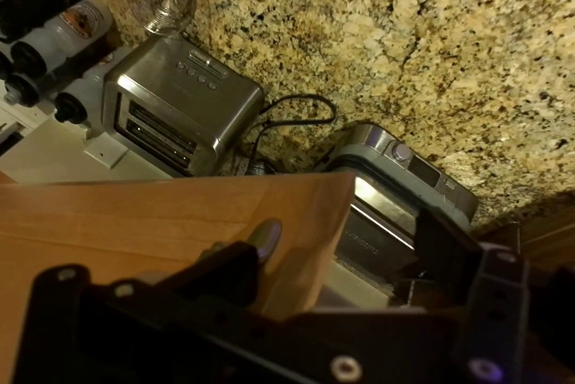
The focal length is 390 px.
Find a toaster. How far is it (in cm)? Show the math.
Pixel: (182, 105)
Opposite edges: (114, 67), (237, 143)
Size in the image = √((237 − 114)² + (143 − 67)²) = 145 px
True size ≈ 25.9 cm
Distance from the camera = focal length × true size ÷ size in the image = 390 × 25.9 ÷ 145 = 69.7 cm
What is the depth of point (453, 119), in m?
0.690
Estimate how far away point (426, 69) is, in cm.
64.8
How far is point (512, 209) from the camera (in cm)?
76.8
